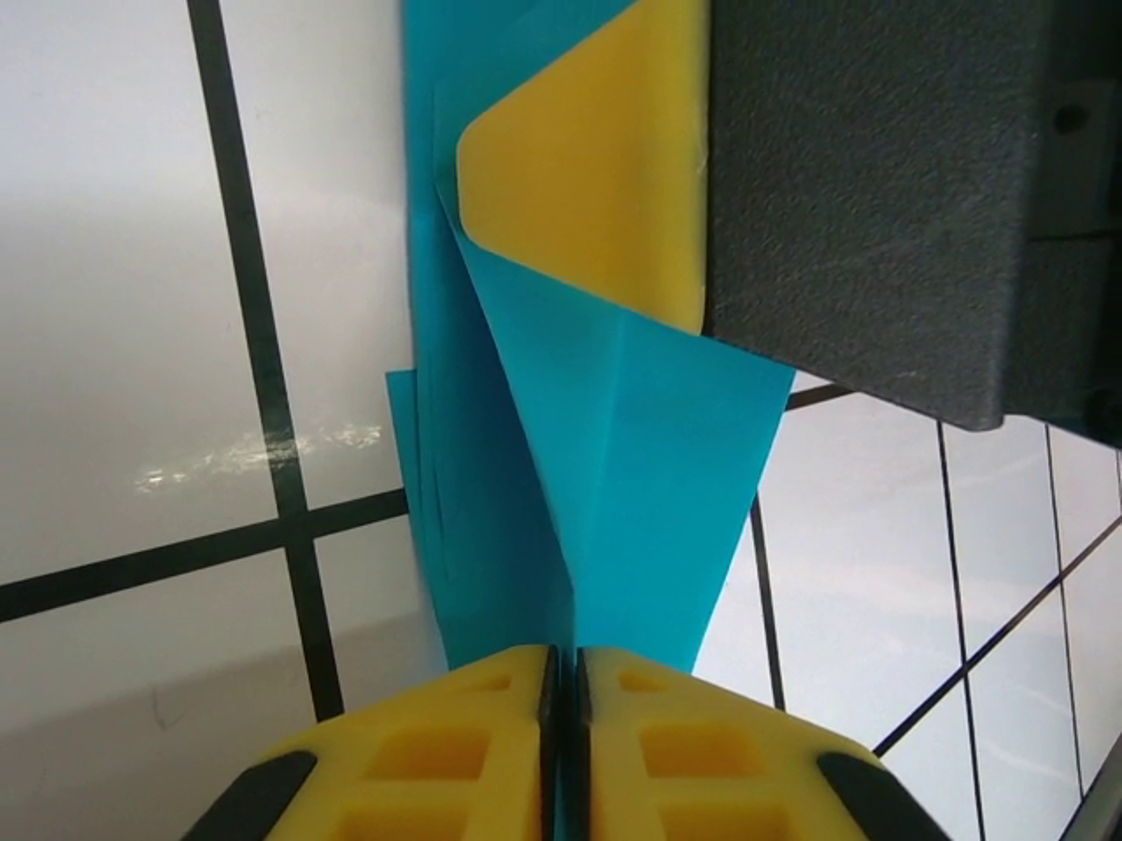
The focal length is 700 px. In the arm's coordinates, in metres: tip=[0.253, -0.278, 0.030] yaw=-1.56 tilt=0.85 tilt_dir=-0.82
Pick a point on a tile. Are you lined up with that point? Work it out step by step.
Tile: at (318, 74)
Where the gripper would land if it went straight down: (483, 648)
Offset right in the image: about -0.028 m
Offset up in the image: about 0.083 m
Image right, in the arm's axes = (cos(yaw), sin(yaw)) = (cos(-1.56), sin(-1.56)) = (0.011, -1.000)
Image up, in the arm's axes = (-sin(yaw), cos(yaw)) = (1.000, 0.011)
Move = offset right * image right + offset up * image up = -0.028 * (0.011, -1.000) + 0.083 * (1.000, 0.011) = (0.083, 0.029) m
Goal = tip + move = (0.253, -0.278) + (0.083, 0.029) = (0.336, -0.249) m
Length of the move = sqrt(0.083^2 + 0.029^2) = 0.088 m
Lined up (within 0.02 m)? 0.088 >= 0.02, so no
